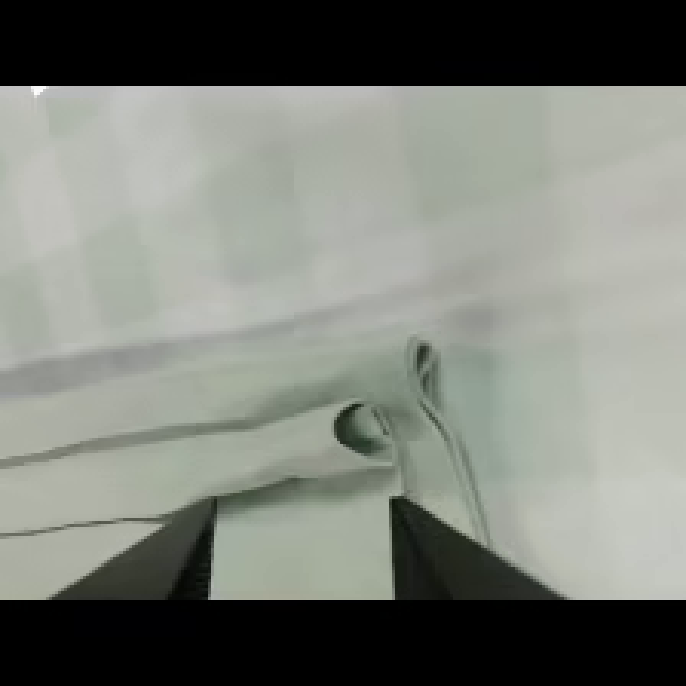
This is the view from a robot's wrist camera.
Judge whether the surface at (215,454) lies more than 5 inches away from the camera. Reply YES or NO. YES
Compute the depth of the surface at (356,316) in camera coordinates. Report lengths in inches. That's 9.3 inches.
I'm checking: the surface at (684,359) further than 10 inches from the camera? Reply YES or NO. NO
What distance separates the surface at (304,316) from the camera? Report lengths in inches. It's roughly 9.8 inches from the lens.
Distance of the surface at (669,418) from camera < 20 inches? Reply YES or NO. YES
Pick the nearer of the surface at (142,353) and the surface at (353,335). The surface at (353,335) is closer to the camera.
